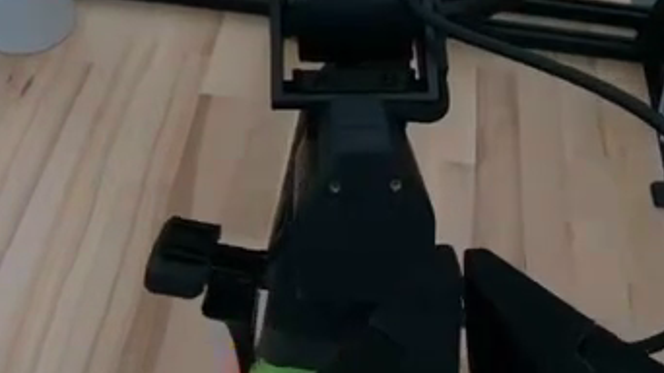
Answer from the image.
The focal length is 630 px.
Comparing pixel (x=542, y=144) with pixel (x=212, y=327), the object at greater depth is pixel (x=542, y=144).
The picture puts pixel (x=65, y=271) at a depth of 546 millimetres.
As the crow flies, pixel (x=65, y=271) to pixel (x=232, y=148) is 176 millimetres.
The picture puts pixel (x=117, y=164) at a depth of 600 millimetres.
The segment joining pixel (x=65, y=272) and pixel (x=117, y=164) has a length of 109 millimetres.
